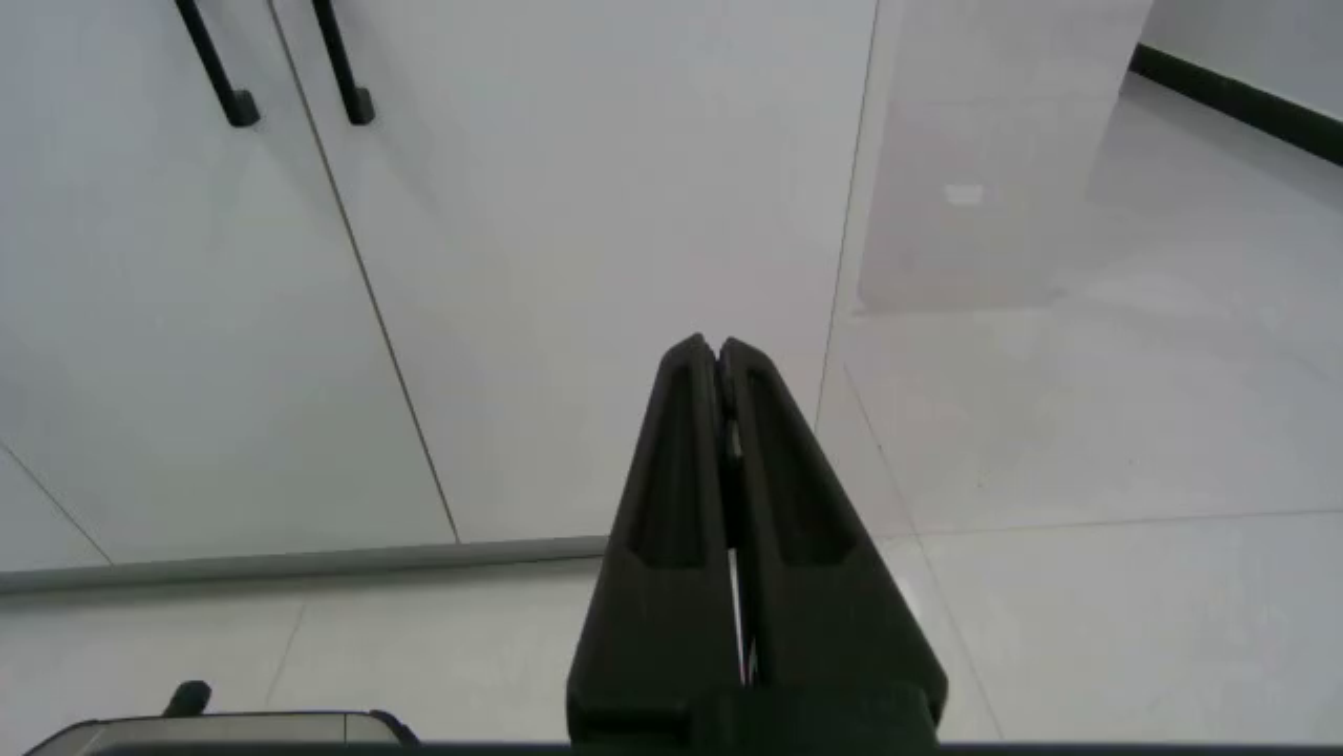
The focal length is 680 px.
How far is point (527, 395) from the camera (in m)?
0.638
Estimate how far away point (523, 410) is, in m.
0.651
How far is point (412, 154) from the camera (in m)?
0.495
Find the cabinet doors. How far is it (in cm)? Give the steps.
Location: (607, 232)
Edge pixels: (366, 270), (836, 270)
Apparent span = 836 - 366 = 470 px
Physical span ≈ 38.5 cm
Depth = focal length · physical span / apparent span = 680 · 38.5 / 470 = 55.7 cm
